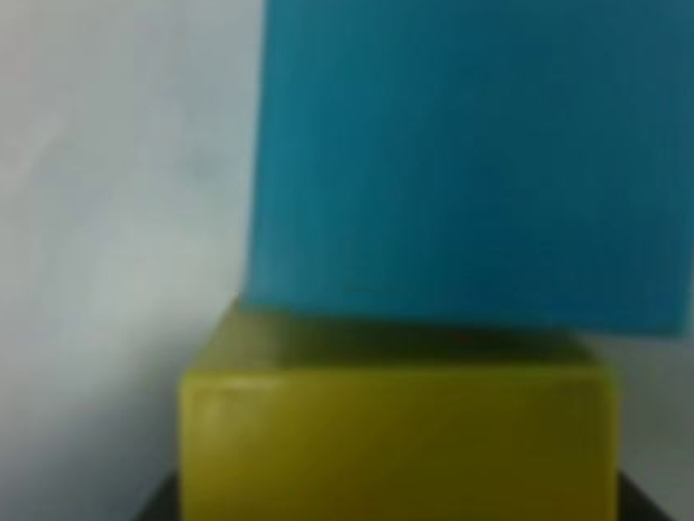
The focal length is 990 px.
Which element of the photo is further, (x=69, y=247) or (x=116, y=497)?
(x=69, y=247)

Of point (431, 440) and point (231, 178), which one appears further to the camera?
point (231, 178)

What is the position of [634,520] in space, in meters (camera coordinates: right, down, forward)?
(0.032, 0.029, 0.111)

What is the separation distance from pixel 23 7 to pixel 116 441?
0.057 meters

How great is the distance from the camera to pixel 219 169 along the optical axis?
0.128 m

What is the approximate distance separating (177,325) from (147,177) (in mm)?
20

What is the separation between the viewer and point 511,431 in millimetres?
97

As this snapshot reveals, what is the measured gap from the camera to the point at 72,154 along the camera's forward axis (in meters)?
0.127

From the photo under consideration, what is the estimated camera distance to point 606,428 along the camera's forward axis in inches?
3.83

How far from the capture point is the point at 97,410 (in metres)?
0.131

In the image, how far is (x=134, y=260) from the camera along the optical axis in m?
0.129

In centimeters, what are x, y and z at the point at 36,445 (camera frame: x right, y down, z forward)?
(-4.1, 2.4, 13.1)

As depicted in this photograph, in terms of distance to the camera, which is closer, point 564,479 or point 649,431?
point 564,479

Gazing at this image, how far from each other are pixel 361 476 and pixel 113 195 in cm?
5.3

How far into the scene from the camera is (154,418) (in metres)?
0.131

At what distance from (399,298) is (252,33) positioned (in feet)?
0.187

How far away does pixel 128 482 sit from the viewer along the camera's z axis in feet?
0.433
